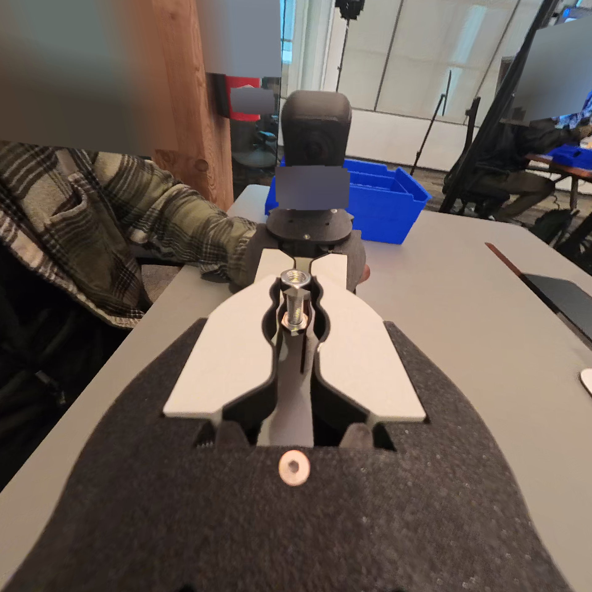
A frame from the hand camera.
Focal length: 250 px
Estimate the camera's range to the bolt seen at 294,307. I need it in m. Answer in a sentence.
The camera sees the bolt seen at 294,307 at a depth of 0.148 m.

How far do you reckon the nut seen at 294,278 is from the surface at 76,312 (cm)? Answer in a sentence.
The vector from the nut seen at 294,278 to the surface at 76,312 has a length of 29.6 cm.

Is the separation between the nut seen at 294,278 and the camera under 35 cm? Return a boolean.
True

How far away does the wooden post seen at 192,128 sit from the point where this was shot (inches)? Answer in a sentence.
The wooden post seen at 192,128 lies at roughly 24.8 in from the camera.

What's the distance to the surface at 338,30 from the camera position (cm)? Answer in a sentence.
The surface at 338,30 is at a depth of 343.7 cm.

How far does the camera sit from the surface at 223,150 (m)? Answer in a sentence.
In camera coordinates, the surface at 223,150 has a depth of 0.741 m.

